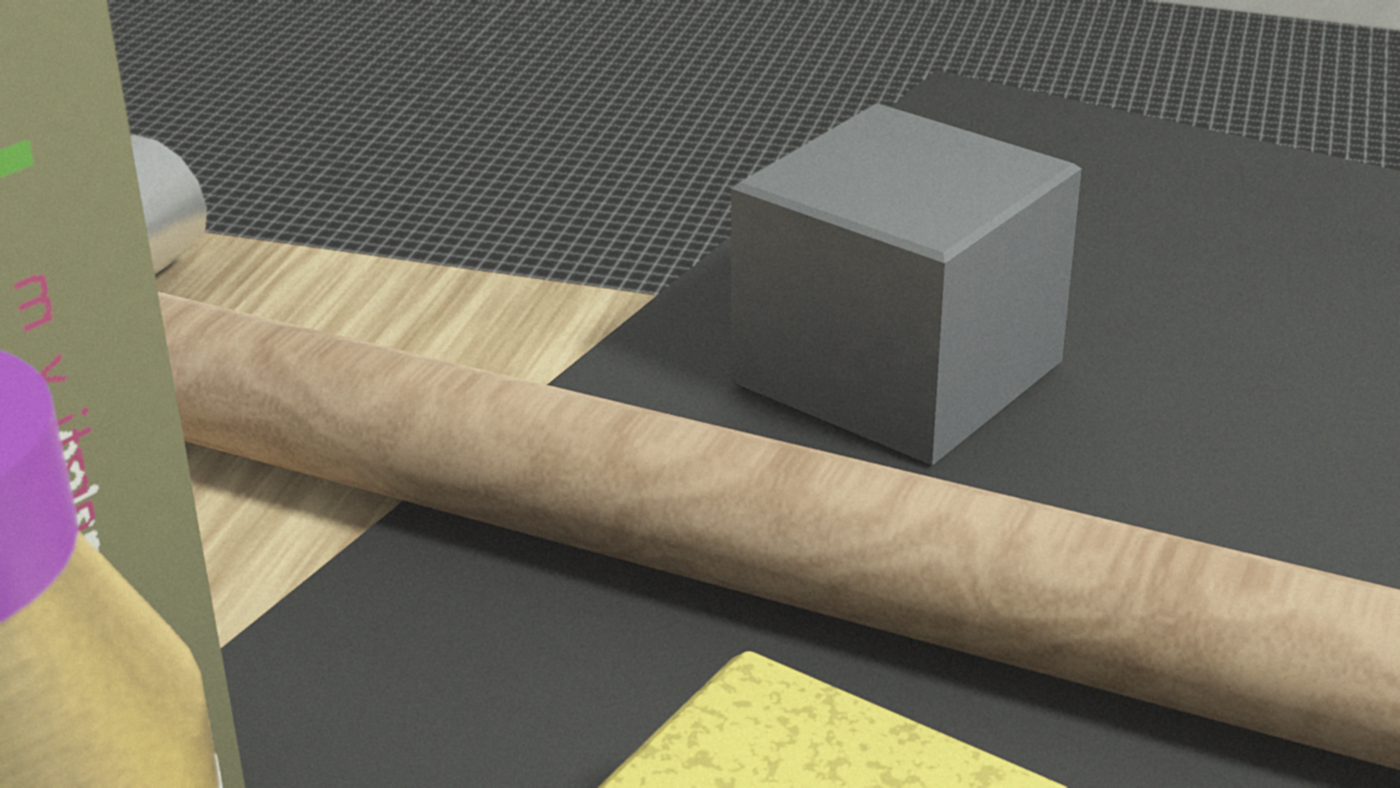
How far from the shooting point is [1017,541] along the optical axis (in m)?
0.301

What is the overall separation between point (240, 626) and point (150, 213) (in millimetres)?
113

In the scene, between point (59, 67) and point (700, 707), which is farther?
point (700, 707)

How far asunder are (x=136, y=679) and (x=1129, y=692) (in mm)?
165

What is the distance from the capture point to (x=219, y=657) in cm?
27.8

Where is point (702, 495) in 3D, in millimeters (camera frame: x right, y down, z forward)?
(0, 16, 317)

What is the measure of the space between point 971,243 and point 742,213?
44 mm

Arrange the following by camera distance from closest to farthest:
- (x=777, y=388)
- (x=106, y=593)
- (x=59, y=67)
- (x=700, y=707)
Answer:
(x=106, y=593) < (x=59, y=67) < (x=700, y=707) < (x=777, y=388)

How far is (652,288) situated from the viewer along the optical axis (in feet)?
7.254

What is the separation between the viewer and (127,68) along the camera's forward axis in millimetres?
2737

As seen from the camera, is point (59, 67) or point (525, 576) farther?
point (525, 576)

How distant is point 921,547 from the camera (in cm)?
30.4

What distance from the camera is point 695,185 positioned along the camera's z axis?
2422 mm

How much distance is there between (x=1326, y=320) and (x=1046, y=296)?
0.068 m

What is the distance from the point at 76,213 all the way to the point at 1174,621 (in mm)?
160

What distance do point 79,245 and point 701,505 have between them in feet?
0.374

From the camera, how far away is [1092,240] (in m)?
0.432

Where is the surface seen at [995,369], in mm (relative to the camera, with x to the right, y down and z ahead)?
(54, -4, 366)

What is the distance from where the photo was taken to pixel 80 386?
24.3 cm

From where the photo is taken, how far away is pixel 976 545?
0.302m

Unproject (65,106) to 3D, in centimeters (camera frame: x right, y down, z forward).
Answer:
(-7.1, -3.2, 22.8)

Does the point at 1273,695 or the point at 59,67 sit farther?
the point at 1273,695

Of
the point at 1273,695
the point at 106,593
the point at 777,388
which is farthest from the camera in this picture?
the point at 777,388
